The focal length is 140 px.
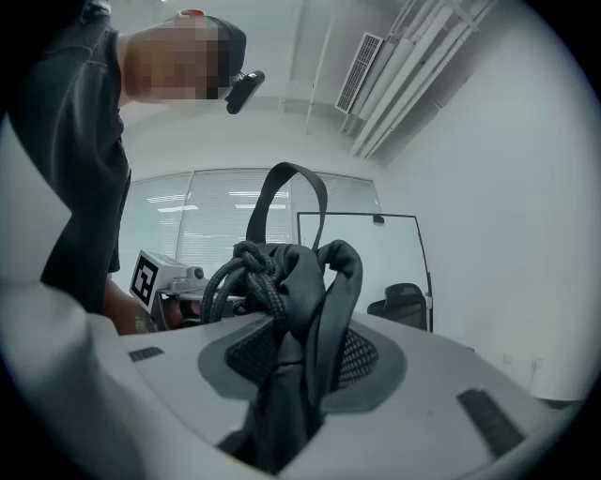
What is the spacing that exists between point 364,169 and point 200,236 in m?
2.19

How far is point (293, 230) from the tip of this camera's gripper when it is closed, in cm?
131.5

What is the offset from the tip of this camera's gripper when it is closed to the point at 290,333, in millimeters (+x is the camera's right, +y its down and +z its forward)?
(-2, 11, -22)

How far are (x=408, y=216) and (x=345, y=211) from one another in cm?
68.3

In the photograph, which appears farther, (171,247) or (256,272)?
(171,247)

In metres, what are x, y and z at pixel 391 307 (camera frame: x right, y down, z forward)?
(0.617, 0.480, 0.848)

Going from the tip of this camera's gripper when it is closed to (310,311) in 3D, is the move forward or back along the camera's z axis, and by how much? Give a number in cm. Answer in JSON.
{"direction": "back", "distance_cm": 2.2}

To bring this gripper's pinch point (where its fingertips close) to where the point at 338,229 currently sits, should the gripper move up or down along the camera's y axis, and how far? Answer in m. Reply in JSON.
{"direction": "up", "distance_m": 0.132}

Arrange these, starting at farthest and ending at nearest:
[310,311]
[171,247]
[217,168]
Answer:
[217,168], [171,247], [310,311]

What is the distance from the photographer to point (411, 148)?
1.35m

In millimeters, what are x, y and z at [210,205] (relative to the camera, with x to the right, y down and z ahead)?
(-957, -346, 1295)

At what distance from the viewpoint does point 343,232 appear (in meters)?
1.10

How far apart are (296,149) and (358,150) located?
3.014 feet

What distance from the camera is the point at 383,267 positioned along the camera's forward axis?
107.4cm

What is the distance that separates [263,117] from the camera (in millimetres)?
1701

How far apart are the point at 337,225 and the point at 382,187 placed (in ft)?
4.08

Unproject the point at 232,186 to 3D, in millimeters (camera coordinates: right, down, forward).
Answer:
(-769, -577, 1391)

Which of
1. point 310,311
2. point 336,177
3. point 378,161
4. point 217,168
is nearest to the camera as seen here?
point 310,311

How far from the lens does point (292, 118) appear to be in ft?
5.91

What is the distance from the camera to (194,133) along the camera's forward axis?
4.688 feet

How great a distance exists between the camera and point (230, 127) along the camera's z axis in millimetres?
1550

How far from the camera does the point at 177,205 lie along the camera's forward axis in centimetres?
121.3

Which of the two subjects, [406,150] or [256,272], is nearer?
[256,272]

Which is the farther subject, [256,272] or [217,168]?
[217,168]

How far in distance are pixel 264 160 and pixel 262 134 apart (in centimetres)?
50.1

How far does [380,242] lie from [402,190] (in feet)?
3.50

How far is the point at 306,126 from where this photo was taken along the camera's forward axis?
1.62m
